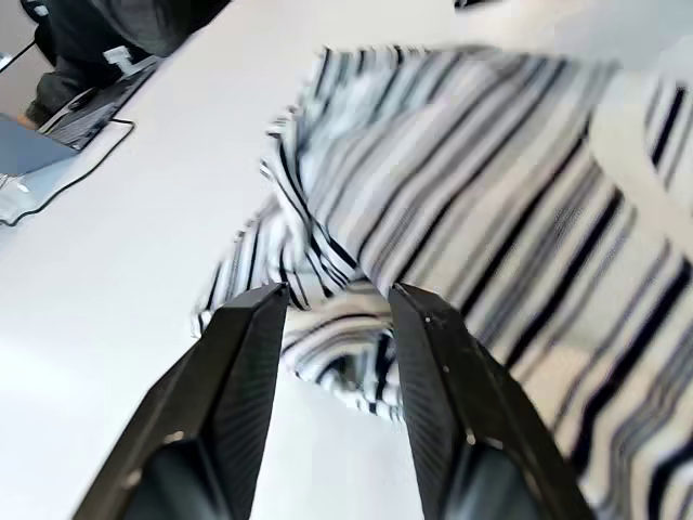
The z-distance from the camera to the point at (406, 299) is 84 millimeters.
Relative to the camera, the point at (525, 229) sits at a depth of 139 millimeters.
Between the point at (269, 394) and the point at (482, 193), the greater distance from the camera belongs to the point at (482, 193).
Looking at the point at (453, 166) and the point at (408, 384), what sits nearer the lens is the point at (408, 384).
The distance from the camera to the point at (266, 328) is 80 millimeters.
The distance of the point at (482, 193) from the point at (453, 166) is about 23 millimeters.
